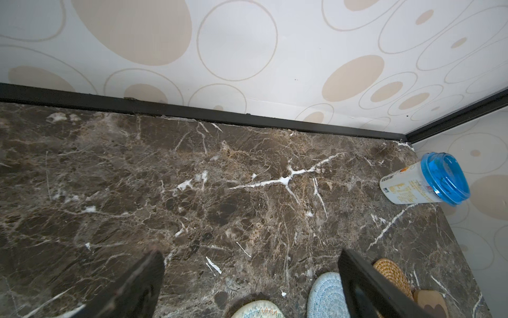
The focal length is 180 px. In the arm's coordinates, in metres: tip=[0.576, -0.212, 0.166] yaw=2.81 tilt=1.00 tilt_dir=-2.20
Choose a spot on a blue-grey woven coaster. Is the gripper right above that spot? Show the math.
Blue-grey woven coaster: pixel (327, 305)
Going straight down, the gripper lands at: (202, 257)
Gap right in the image ~ 0.180 m
Gap up in the image ~ -0.058 m
Image right, in the arm's axes = (cos(yaw), sin(yaw)) = (cos(2.81), sin(2.81)) = (-0.946, 0.326)
Image up, in the arm's axes = (-sin(yaw), cos(yaw)) = (-0.326, -0.946)
Move = gap right * image right + gap up * image up = 0.180 * (-0.946, 0.326) + (-0.058) * (-0.326, -0.946) = (-0.151, 0.114) m
New position = tip + move = (0.576, -0.212) + (-0.151, 0.114) = (0.425, -0.098) m
Length of the move = sqrt((-0.151)**2 + 0.114**2) = 0.189 m
Lined up (within 0.02 m)? 0.189 >= 0.02, so no
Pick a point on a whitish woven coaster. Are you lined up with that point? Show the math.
Whitish woven coaster: pixel (263, 306)
Going straight down, the gripper lands at: (202, 257)
Gap right in the image ~ 0.079 m
Gap up in the image ~ -0.050 m
Image right, in the arm's axes = (cos(yaw), sin(yaw)) = (cos(2.81), sin(2.81)) = (-0.946, 0.326)
Image up, in the arm's axes = (-sin(yaw), cos(yaw)) = (-0.326, -0.946)
Move = gap right * image right + gap up * image up = 0.079 * (-0.946, 0.326) + (-0.050) * (-0.326, -0.946) = (-0.058, 0.073) m
New position = tip + move = (0.576, -0.212) + (-0.058, 0.073) = (0.518, -0.139) m
Length of the move = sqrt((-0.058)**2 + 0.073**2) = 0.093 m
Lined up (within 0.02 m)? 0.093 >= 0.02, so no
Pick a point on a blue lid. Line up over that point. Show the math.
Blue lid: pixel (441, 170)
Going straight down, the gripper lands at: (202, 257)
Gap right in the image ~ 0.383 m
Gap up in the image ~ 0.126 m
Image right, in the arm's axes = (cos(yaw), sin(yaw)) = (cos(2.81), sin(2.81)) = (-0.946, 0.326)
Image up, in the arm's axes = (-sin(yaw), cos(yaw)) = (-0.326, -0.946)
Move = gap right * image right + gap up * image up = 0.383 * (-0.946, 0.326) + 0.126 * (-0.326, -0.946) = (-0.403, 0.006) m
New position = tip + move = (0.576, -0.212) + (-0.403, 0.006) = (0.173, -0.206) m
Length of the move = sqrt((-0.403)**2 + 0.006**2) = 0.403 m
Lined up before the move (within 0.02 m)? 0.403 >= 0.02, so no
